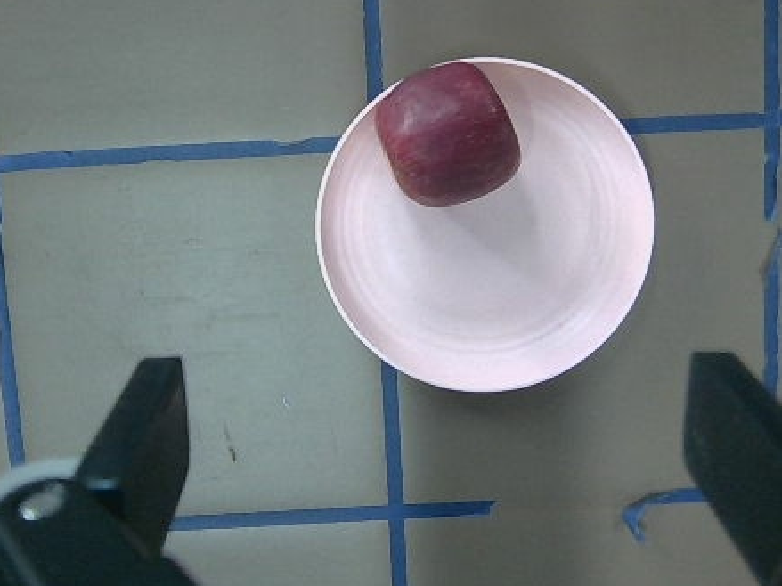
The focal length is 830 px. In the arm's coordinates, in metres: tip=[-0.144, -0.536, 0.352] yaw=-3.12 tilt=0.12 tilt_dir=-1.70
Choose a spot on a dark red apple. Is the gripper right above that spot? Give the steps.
Dark red apple: at (444, 125)
Where the gripper would land: (396, 191)
Error right in the image: about 0.023 m
Error up in the image: about 0.042 m
Image right, in the arm's axes = (cos(yaw), sin(yaw)) = (cos(-3.12), sin(-3.12)) = (-1.000, -0.022)
Image up, in the arm's axes = (-sin(yaw), cos(yaw)) = (0.022, -1.000)
Move = error right * image right + error up * image up = 0.023 * (-1.000, -0.022) + 0.042 * (0.022, -1.000) = (-0.022, -0.043) m
New position = tip + move = (-0.144, -0.536) + (-0.022, -0.043) = (-0.166, -0.579) m
Distance to move = sqrt((-0.022)^2 + (-0.043)^2) = 0.048 m
Lined up (within 0.02 m)? 0.048 >= 0.02, so no
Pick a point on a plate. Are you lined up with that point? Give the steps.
Plate: at (485, 294)
Where the gripper would land: (396, 191)
Error right in the image: about 0.054 m
Error up in the image: about -0.065 m
Image right, in the arm's axes = (cos(yaw), sin(yaw)) = (cos(-3.12), sin(-3.12)) = (-1.000, -0.022)
Image up, in the arm's axes = (-sin(yaw), cos(yaw)) = (0.022, -1.000)
Move = error right * image right + error up * image up = 0.054 * (-1.000, -0.022) + (-0.065) * (0.022, -1.000) = (-0.055, 0.064) m
New position = tip + move = (-0.144, -0.536) + (-0.055, 0.064) = (-0.199, -0.472) m
Distance to move = sqrt((-0.055)^2 + 0.064^2) = 0.084 m
Lined up (within 0.02 m)? 0.084 >= 0.02, so no
